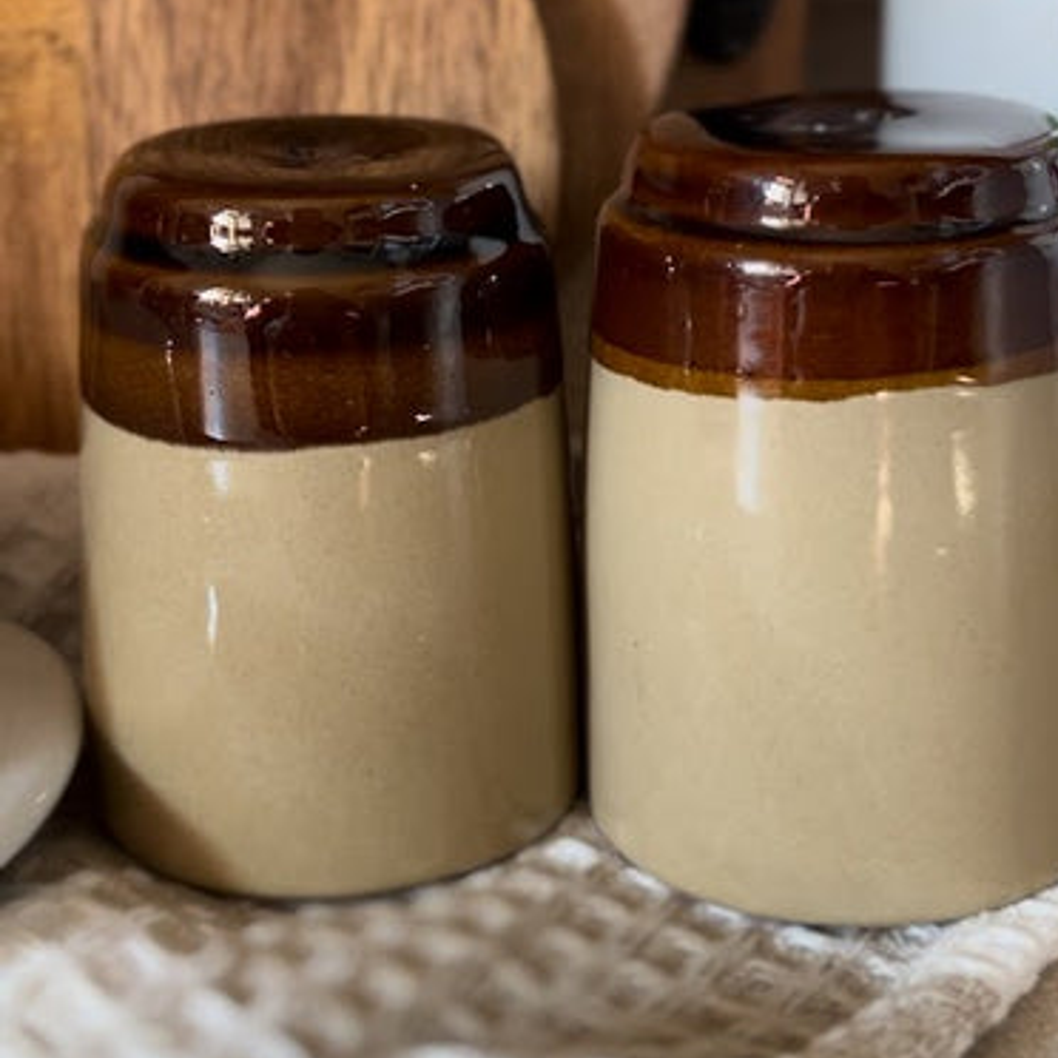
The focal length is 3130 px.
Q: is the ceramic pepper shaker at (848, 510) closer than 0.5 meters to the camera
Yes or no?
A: yes
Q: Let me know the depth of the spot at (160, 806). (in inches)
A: 14.4 inches
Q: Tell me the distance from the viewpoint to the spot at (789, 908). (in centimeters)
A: 35.9 centimeters
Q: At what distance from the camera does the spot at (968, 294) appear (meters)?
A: 0.342 meters
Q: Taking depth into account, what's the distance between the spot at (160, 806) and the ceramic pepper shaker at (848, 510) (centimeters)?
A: 8.9 centimeters
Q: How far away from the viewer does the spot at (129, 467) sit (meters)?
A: 0.359 meters
